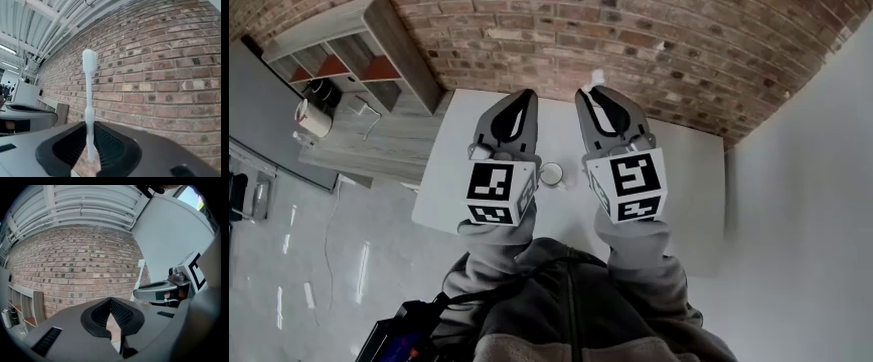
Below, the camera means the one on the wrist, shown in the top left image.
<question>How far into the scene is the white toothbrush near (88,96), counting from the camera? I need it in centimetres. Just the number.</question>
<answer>11.1</answer>
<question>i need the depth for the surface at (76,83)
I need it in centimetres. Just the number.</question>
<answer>75.1</answer>
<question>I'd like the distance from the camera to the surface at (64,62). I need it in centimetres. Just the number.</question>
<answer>107.0</answer>
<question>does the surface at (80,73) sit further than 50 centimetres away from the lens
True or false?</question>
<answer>True.</answer>
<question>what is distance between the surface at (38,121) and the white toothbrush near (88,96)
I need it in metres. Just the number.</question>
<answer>0.088</answer>
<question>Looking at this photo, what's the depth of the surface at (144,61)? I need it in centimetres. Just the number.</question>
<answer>46.5</answer>
